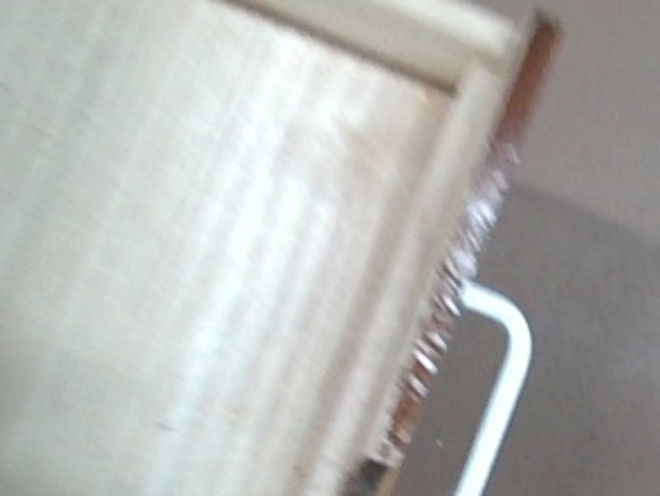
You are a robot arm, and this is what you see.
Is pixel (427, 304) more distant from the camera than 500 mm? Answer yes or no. No
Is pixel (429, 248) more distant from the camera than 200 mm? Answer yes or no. Yes
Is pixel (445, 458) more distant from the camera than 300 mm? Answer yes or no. Yes
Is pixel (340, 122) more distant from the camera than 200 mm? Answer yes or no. Yes
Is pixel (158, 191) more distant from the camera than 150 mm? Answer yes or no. Yes
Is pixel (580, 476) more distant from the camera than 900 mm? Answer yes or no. No
